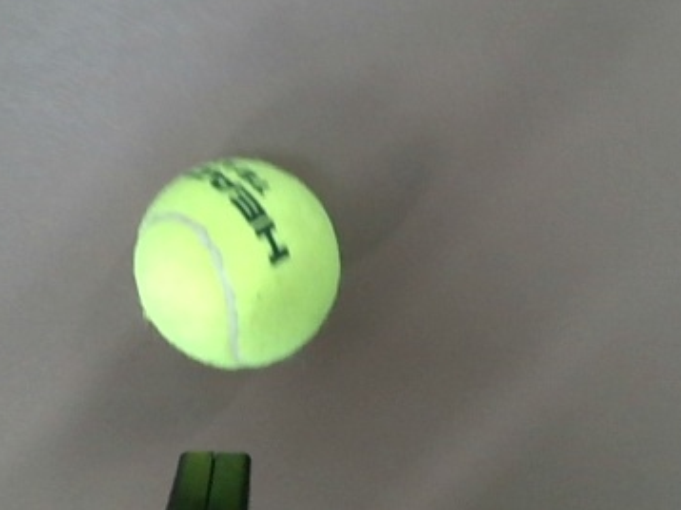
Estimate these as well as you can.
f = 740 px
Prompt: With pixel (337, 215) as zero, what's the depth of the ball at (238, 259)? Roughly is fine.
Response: -2 in

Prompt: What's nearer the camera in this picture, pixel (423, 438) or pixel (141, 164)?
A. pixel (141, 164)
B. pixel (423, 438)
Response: A

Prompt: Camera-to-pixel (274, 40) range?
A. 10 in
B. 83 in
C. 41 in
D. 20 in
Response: A

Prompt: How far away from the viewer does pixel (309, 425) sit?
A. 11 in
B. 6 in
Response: A

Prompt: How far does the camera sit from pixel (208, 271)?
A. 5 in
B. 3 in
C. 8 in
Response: C

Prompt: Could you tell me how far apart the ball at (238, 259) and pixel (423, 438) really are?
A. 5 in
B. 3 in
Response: A

